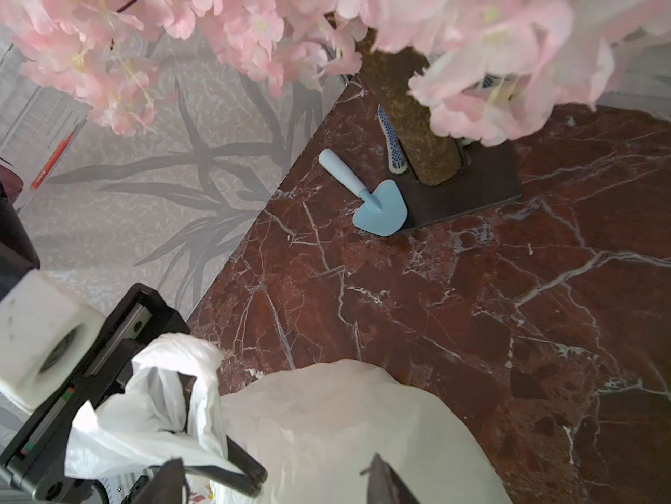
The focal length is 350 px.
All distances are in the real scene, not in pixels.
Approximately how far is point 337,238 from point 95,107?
34.6 cm

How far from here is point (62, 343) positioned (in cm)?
9.5

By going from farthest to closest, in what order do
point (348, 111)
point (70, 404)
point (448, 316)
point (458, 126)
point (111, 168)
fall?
point (348, 111), point (111, 168), point (448, 316), point (458, 126), point (70, 404)

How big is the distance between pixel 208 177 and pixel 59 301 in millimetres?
562

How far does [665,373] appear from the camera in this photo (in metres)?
0.32

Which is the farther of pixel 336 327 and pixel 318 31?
pixel 336 327

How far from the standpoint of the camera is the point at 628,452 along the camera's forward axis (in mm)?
304

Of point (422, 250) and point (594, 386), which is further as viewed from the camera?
point (422, 250)

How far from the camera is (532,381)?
0.35 meters

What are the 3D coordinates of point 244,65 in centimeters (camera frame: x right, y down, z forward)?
(-7.2, -13.4, 27.0)

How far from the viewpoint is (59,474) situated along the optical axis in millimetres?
128

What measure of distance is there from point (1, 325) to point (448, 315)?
39.0 cm

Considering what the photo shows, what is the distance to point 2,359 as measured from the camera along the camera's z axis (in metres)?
0.08

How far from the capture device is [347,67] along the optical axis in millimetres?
268

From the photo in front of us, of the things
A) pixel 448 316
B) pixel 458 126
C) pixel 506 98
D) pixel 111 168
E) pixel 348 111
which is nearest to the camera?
pixel 506 98

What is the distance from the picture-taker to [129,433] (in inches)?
5.04

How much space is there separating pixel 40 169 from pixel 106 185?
0.495 ft

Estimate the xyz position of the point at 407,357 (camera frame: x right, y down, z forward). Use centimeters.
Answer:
(7.7, 11.1, 40.8)

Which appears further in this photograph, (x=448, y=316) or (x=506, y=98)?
(x=448, y=316)

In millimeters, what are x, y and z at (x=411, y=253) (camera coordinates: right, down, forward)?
(89, 3, 459)

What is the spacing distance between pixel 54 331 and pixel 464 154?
459 millimetres

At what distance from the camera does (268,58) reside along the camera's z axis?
253mm

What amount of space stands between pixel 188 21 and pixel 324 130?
42.2 centimetres
